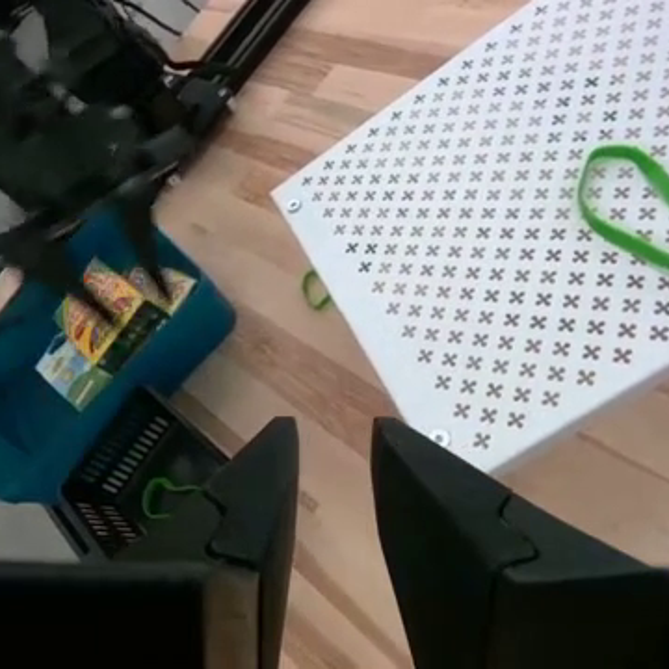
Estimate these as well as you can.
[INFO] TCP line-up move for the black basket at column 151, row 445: left by 11.3 cm and down by 20.0 cm
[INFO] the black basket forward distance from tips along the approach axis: 33.8 cm
